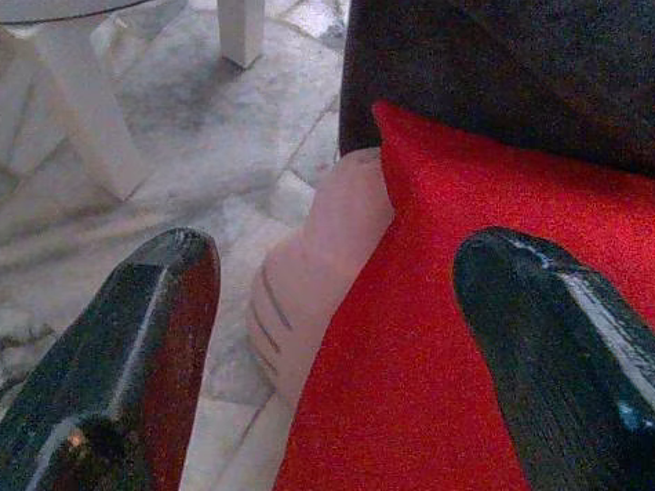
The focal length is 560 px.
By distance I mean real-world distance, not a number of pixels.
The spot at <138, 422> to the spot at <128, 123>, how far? They're about 81.8 cm apart.
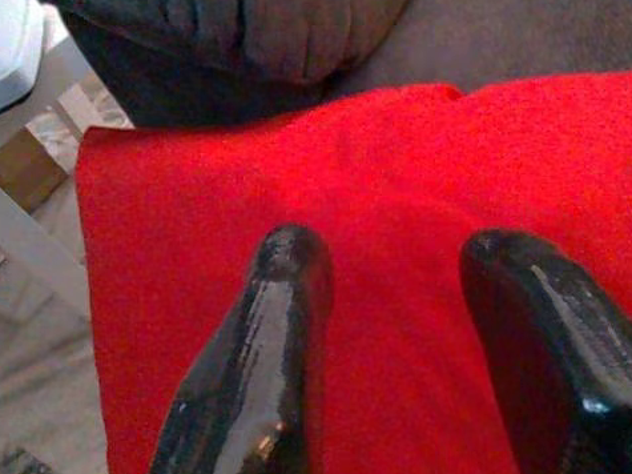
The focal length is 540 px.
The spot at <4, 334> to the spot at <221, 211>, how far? They're about 79.5 cm apart.
